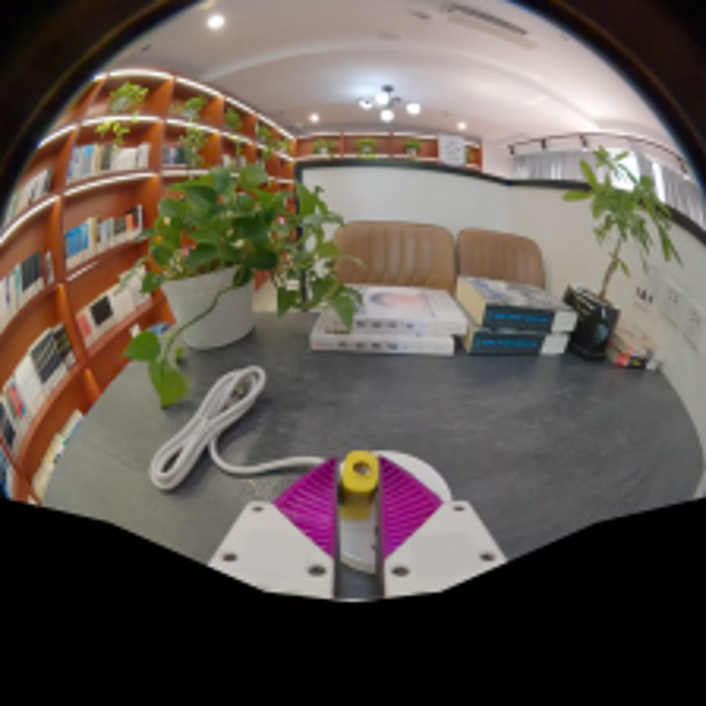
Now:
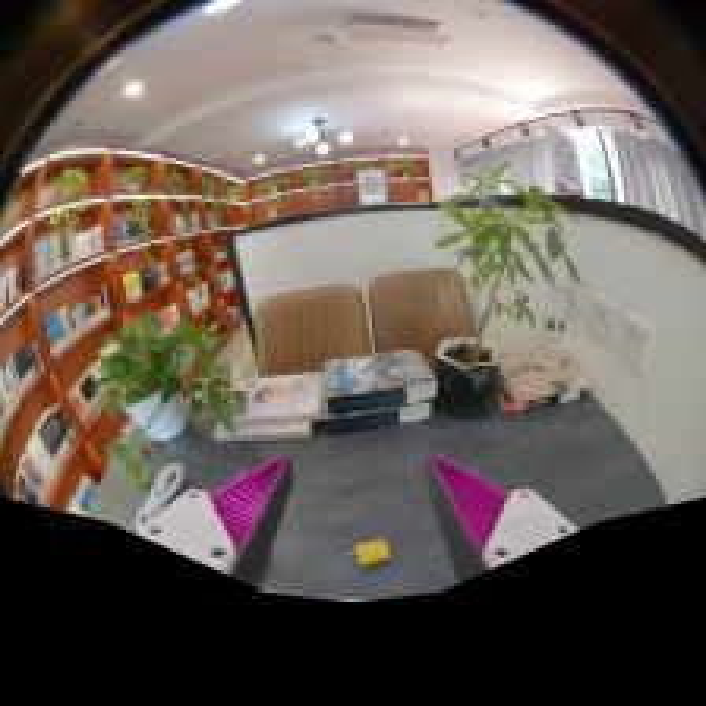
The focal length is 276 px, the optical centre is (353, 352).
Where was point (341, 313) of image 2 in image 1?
[432, 252]
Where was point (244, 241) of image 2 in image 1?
[312, 174]
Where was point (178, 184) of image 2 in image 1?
[232, 123]
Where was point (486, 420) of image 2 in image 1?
[605, 367]
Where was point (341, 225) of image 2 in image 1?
[419, 178]
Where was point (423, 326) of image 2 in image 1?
hidden
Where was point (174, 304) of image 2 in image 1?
hidden
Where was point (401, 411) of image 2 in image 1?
[546, 339]
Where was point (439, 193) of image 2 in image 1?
hidden
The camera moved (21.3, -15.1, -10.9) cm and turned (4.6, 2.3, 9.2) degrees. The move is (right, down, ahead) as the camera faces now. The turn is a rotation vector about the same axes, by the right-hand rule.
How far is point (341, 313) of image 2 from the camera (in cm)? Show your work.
Same point in image 1: (432, 252)
Lens distortion: too large to triangulate
Depth ≈ 96.7 cm
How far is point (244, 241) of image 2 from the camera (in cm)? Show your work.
Same point in image 1: (312, 174)
Lens distortion: too large to triangulate
Depth ≈ 136.7 cm
